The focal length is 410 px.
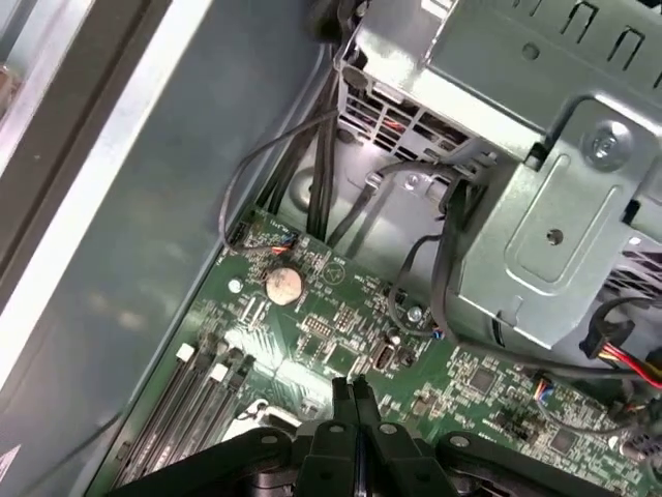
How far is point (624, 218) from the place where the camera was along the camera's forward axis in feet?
0.486

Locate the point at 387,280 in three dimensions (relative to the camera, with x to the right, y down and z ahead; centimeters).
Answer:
(3.4, 1.4, 24.0)

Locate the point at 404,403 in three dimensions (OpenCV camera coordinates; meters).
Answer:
(0.043, 0.083, 0.230)

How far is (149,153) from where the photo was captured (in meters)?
0.093

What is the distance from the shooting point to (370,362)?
230 millimetres

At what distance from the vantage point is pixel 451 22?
0.466 feet

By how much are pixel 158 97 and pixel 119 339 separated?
106mm

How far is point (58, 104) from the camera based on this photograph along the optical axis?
0.077m

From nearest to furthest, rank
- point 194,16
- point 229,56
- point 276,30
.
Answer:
point 194,16 < point 229,56 < point 276,30

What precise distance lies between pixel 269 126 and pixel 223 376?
12.7 centimetres

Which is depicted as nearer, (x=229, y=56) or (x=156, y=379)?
(x=229, y=56)

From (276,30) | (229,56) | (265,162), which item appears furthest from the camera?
(265,162)

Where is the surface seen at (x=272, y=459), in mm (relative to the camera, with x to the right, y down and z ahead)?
(-14, 50, 100)

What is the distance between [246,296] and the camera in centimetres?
22.9

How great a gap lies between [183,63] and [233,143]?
2.67 inches

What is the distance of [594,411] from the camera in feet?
0.755

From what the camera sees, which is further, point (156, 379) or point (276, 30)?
point (156, 379)

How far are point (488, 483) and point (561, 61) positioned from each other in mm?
138

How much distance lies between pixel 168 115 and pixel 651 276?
0.211 m

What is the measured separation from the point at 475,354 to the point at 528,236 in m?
0.106

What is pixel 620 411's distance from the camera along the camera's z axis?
0.744 ft

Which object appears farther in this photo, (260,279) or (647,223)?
(260,279)

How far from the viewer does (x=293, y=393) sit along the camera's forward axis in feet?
0.756
